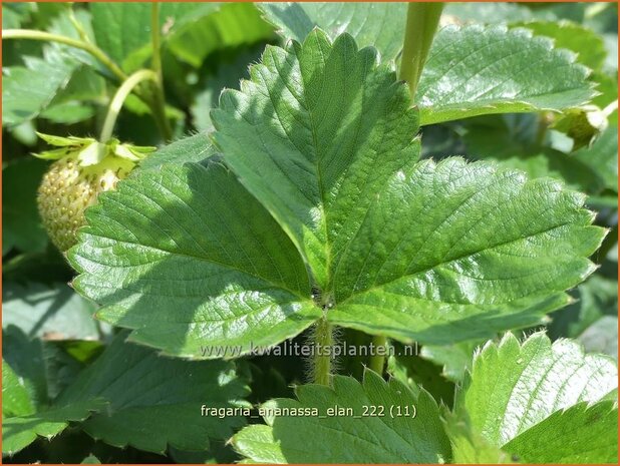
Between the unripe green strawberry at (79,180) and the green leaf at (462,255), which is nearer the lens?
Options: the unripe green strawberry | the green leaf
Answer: the green leaf
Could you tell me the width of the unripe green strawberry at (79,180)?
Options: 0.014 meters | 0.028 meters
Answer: 0.028 meters
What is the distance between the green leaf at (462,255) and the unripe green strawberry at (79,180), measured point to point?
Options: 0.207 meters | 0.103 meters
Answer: 0.103 meters
